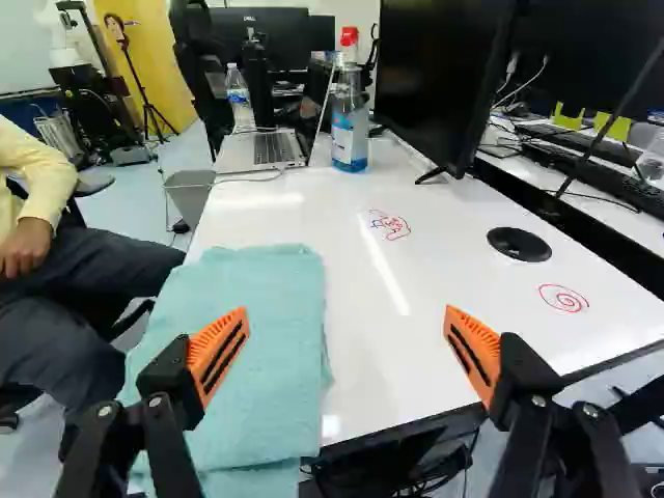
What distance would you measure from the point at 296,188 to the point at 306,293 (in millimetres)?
311

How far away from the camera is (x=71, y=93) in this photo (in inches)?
93.97

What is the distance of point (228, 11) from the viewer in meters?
1.252

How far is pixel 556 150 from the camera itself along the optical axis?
636 mm

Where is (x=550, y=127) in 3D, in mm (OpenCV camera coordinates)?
(745, -471, 866)

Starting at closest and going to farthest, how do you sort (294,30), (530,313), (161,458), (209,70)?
1. (161,458)
2. (530,313)
3. (209,70)
4. (294,30)

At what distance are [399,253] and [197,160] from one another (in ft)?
10.779

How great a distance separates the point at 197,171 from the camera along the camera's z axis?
160.2 centimetres

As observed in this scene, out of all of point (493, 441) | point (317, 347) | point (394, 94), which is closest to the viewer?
point (317, 347)

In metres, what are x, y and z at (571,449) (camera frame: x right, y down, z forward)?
(0.096, 0.079, 0.099)

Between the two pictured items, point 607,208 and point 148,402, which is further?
point 607,208

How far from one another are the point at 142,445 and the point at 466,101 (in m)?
0.562

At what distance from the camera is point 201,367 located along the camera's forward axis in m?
0.124

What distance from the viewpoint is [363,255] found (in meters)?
0.363

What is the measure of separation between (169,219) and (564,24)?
7.514 feet

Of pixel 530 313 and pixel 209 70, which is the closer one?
pixel 530 313

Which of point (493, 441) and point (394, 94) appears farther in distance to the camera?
point (493, 441)

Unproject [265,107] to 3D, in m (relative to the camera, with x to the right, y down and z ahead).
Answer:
(-0.249, -0.493, 0.802)

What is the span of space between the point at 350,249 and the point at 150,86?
14.352 ft

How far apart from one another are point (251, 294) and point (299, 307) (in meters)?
0.063

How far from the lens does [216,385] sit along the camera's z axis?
14.2 cm

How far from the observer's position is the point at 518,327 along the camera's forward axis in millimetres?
268

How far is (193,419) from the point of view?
12.0cm
